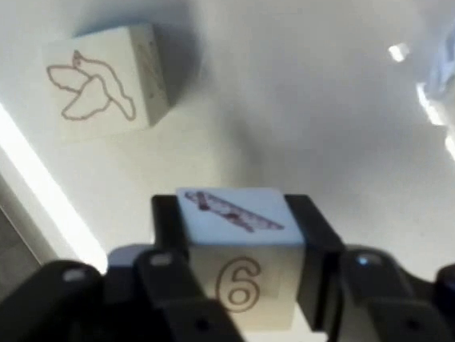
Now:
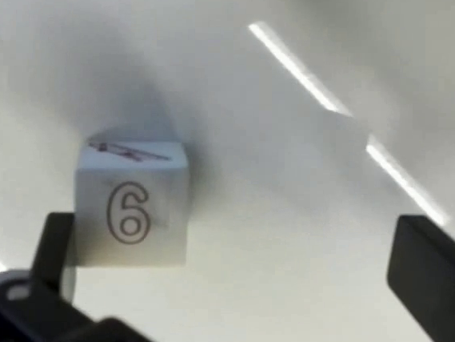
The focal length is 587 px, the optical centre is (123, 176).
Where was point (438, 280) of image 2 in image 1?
on the gripper
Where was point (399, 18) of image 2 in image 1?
out of view
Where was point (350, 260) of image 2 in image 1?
out of view
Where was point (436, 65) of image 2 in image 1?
out of view
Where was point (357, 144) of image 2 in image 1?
out of view
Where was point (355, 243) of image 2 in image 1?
out of view
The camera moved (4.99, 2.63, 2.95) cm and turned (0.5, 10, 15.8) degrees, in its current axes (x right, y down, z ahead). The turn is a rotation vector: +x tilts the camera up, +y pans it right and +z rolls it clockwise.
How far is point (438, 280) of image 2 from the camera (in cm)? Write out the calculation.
Same point in image 1: it moves with the camera, so can't triangulate
Estimated depth ≈ 13.8 cm
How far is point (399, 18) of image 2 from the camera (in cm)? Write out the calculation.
Same point in image 1: out of view, so can't triangulate
Estimated depth ≈ 16.7 cm
